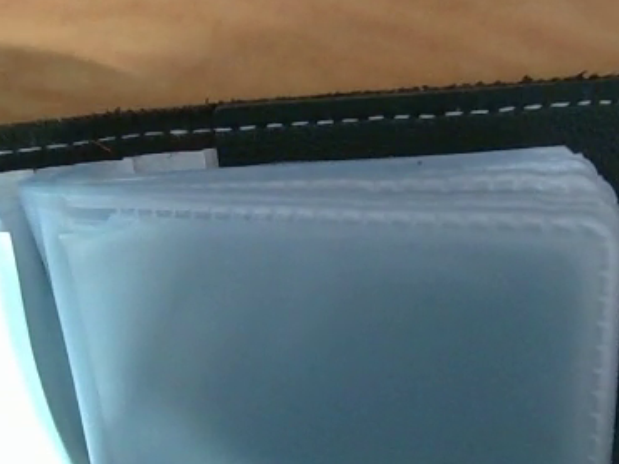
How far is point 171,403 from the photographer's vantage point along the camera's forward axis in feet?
0.23

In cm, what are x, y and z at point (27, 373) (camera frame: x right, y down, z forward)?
(-3.5, 1.8, 8.2)

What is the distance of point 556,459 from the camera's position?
0.06 metres

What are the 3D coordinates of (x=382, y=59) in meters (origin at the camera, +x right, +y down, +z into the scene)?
(0.009, -0.020, 0.078)

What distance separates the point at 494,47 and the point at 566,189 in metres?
0.02

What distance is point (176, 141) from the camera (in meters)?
0.08

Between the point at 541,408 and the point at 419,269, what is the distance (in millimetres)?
18

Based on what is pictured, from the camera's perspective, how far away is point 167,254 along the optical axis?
0.07 meters

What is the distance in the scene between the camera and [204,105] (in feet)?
0.26

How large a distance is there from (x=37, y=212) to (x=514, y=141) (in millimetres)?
53

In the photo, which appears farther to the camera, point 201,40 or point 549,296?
point 201,40

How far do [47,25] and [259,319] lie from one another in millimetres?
45

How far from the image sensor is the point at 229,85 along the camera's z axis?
0.267 ft

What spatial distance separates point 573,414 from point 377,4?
0.162 ft

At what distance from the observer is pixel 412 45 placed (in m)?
0.08

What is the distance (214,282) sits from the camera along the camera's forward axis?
6.6cm

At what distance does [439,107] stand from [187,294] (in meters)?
0.04

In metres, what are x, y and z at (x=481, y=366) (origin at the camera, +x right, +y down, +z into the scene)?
(0.017, 0.013, 0.063)

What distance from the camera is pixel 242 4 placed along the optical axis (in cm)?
7.8
